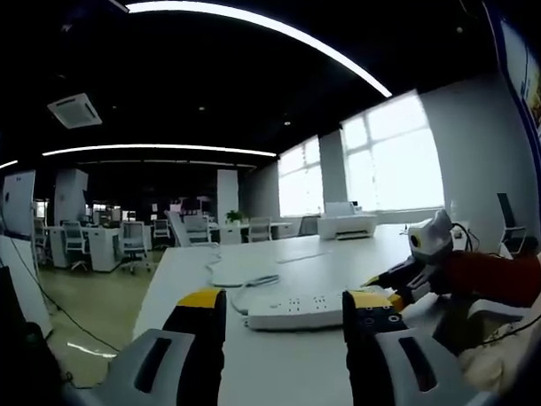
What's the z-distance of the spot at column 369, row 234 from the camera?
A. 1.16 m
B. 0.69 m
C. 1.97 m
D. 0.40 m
A. 1.16 m
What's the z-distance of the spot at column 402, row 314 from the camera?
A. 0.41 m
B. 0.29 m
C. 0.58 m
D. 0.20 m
D. 0.20 m
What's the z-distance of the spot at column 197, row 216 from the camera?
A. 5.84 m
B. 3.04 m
B. 3.04 m
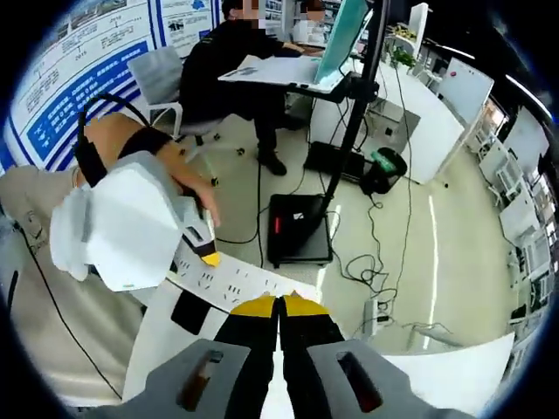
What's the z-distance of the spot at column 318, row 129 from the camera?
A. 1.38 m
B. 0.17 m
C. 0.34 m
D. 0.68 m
A. 1.38 m
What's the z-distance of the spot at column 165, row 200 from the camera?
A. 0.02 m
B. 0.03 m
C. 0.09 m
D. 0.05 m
C. 0.09 m
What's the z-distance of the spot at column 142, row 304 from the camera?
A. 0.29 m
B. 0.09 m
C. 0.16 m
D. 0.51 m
A. 0.29 m
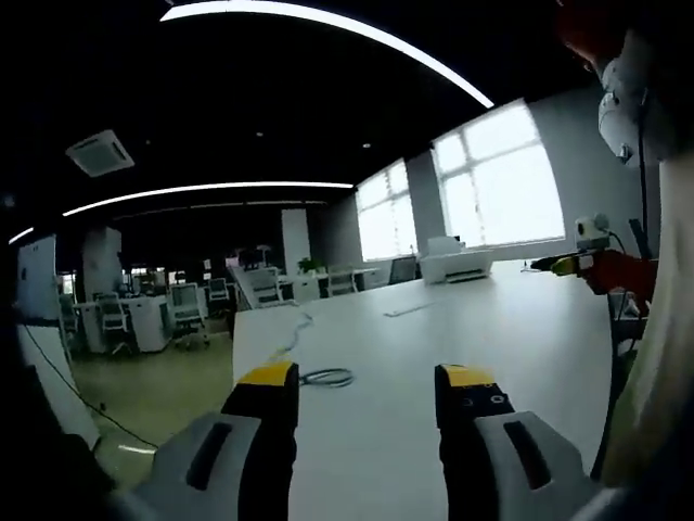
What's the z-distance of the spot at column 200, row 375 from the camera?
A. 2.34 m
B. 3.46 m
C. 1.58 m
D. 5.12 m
C. 1.58 m
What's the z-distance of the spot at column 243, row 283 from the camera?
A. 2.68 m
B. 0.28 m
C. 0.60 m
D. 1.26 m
D. 1.26 m
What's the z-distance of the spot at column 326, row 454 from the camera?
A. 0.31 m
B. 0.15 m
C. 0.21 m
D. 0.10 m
B. 0.15 m
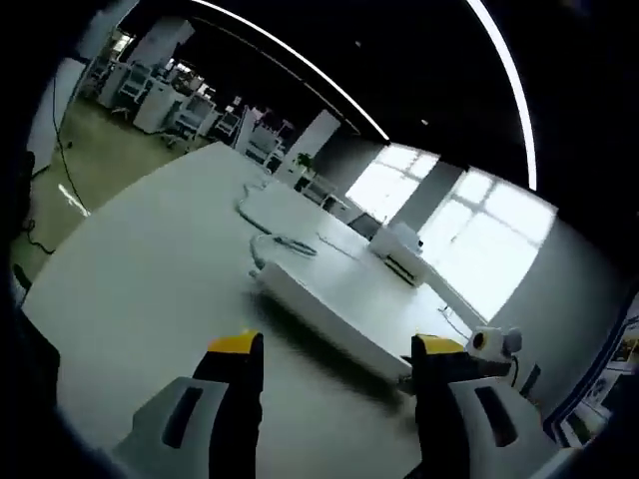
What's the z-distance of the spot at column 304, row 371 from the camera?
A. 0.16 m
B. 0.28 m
A. 0.16 m
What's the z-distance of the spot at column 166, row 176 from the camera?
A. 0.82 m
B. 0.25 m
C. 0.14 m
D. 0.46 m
B. 0.25 m
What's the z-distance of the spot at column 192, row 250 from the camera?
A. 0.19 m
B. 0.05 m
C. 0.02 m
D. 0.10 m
A. 0.19 m
